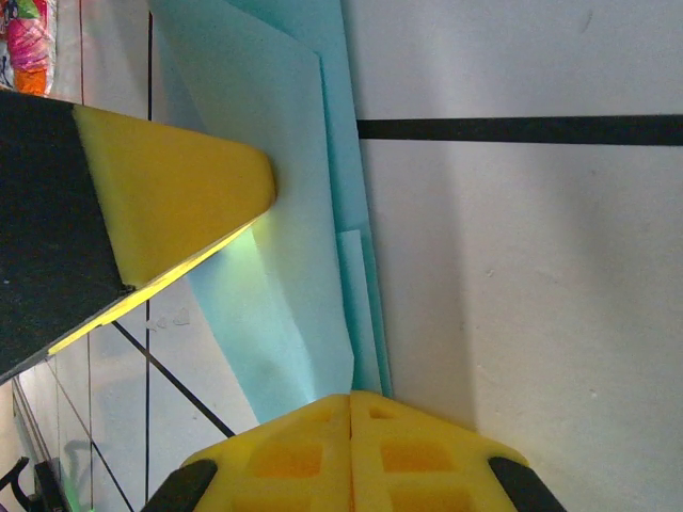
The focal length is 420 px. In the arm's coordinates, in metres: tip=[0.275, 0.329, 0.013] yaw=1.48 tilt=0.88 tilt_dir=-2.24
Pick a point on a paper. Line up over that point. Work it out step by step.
Paper: at (269, 290)
Going straight down, the gripper lands at: (365, 409)
Gap right in the picture ≈ -0.032 m
Gap up in the picture ≈ 0.026 m
Picture right, in the arm's axes = (cos(yaw), sin(yaw)) = (cos(1.48), sin(1.48)) = (0.091, 0.996)
Picture up, in the arm's axes = (-sin(yaw), cos(yaw)) = (-0.996, 0.091)
Move = gap right × picture right + gap up × picture up = -0.032 × (0.091, 0.996) + 0.026 × (-0.996, 0.091) = (-0.029, -0.030) m
New position = tip + move = (0.275, 0.329) + (-0.029, -0.030) = (0.246, 0.299) m
Length of the move = √((-0.029)² + (-0.030)²) = 0.042 m
Lined up before the move (within 0.02 m)? 0.042 ≥ 0.02, so no
